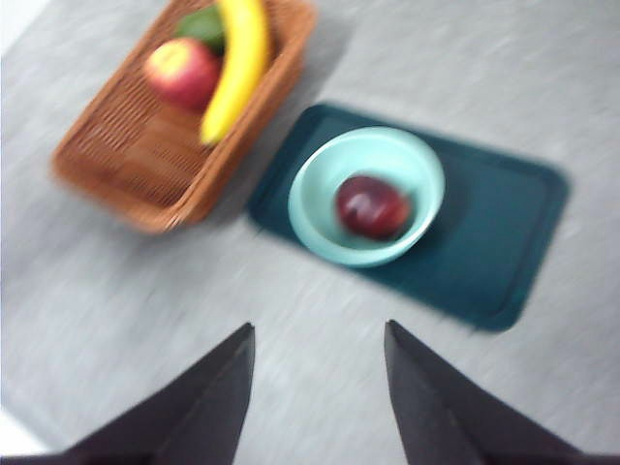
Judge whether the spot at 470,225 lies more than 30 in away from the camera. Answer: nope
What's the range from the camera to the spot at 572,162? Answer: Along the camera's viewing axis, the spot at 572,162 is 15.1 in out.
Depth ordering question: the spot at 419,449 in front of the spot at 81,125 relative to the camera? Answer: yep
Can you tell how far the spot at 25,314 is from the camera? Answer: In camera coordinates, the spot at 25,314 has a depth of 18.3 in.
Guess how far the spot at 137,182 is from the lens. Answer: The camera is separated from the spot at 137,182 by 19.3 in.
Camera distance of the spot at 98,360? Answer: From where the picture was taken, the spot at 98,360 is about 16.5 in away.
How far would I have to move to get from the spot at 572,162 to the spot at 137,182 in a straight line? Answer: Measured in 3D, the distance from the spot at 572,162 to the spot at 137,182 is 17.2 in.
